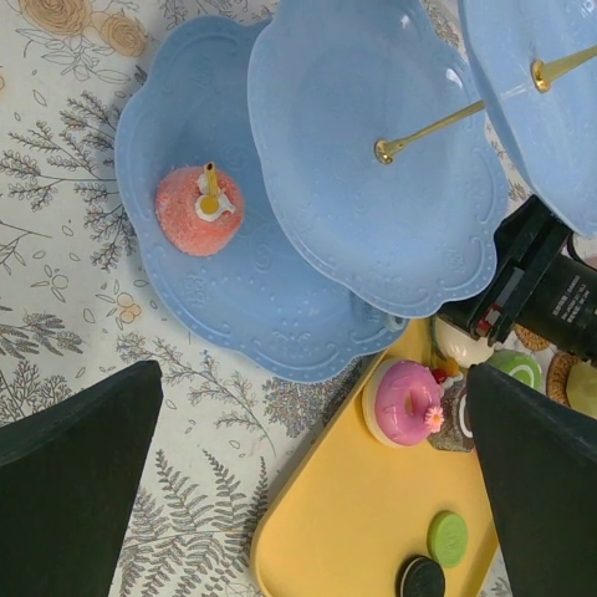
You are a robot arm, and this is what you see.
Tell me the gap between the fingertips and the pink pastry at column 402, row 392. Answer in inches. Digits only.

10.4

